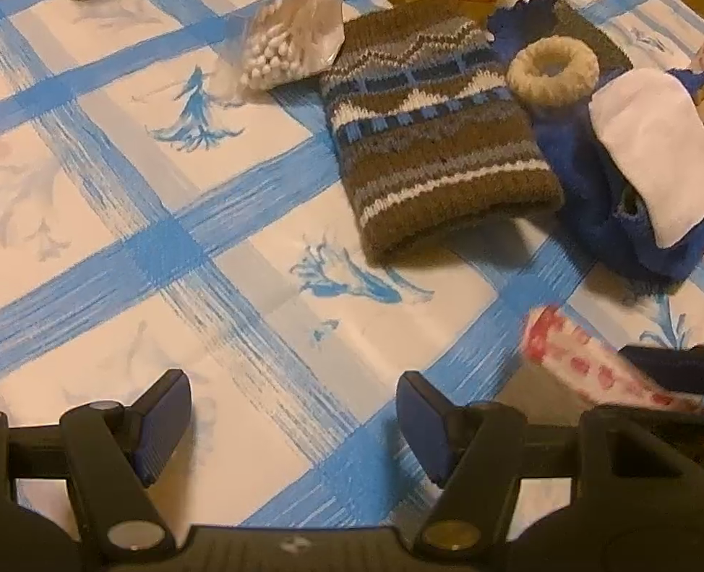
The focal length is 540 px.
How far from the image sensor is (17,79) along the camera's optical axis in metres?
0.236

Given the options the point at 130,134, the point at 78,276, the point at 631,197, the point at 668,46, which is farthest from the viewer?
the point at 668,46

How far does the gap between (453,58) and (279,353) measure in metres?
0.169

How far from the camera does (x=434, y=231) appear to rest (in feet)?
0.708

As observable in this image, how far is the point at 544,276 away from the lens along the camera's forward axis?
0.242 meters

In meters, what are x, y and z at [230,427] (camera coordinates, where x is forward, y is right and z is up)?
(0.175, -0.040, -0.048)

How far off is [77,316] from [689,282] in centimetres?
30.7

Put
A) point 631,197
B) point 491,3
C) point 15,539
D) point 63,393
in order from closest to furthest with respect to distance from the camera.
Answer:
point 15,539 < point 63,393 < point 631,197 < point 491,3

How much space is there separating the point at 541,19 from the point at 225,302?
0.686 ft

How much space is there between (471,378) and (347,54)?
0.173 meters

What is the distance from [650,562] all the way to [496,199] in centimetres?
16.7

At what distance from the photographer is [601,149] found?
21.3cm

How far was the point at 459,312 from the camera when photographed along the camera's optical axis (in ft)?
0.725

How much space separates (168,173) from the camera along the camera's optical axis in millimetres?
225

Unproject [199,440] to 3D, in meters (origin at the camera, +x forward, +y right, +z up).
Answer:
(0.170, -0.050, -0.052)

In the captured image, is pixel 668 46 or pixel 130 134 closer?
pixel 130 134

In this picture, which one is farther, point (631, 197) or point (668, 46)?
point (668, 46)

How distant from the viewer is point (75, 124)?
0.749 feet

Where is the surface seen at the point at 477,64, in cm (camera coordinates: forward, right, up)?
(24.7, 6.4, 10.8)

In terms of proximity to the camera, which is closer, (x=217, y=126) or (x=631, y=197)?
(x=631, y=197)

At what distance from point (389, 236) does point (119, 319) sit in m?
0.108

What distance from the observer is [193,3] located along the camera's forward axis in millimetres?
301

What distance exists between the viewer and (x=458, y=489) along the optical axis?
2.90 inches
